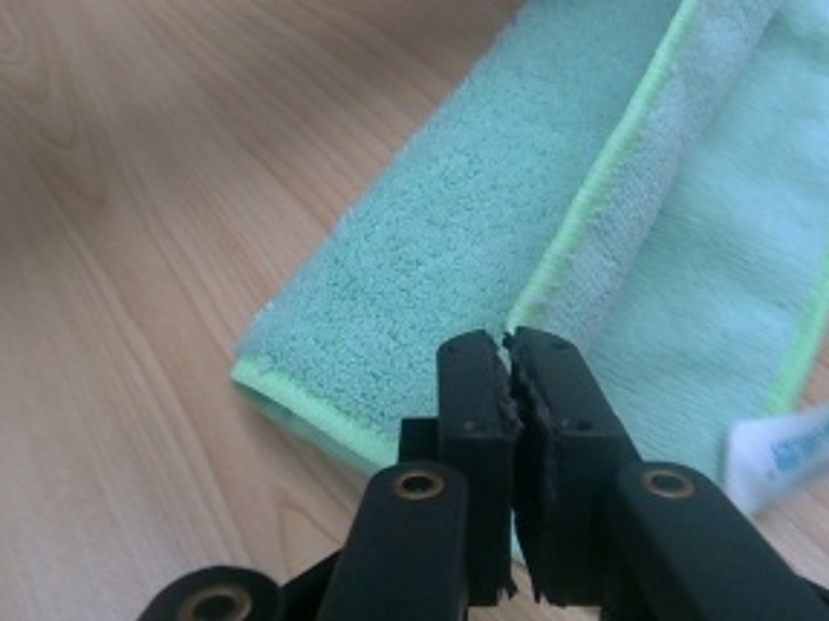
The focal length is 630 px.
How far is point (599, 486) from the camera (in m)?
0.075
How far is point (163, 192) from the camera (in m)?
0.228
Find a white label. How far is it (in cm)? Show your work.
Pixel: (784, 446)
Edge pixels: (780, 416), (797, 489)
Apparent size = sqrt((797 - 780)^2 + (489 - 416)^2) = 75 px
True size ≈ 1.8 cm
Depth = focal length * true size / apparent size = 630 * 1.8 / 75 = 15.1 cm
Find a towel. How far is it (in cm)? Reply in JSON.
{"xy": [642, 229], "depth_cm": 17.3}
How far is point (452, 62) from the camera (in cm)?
24.2
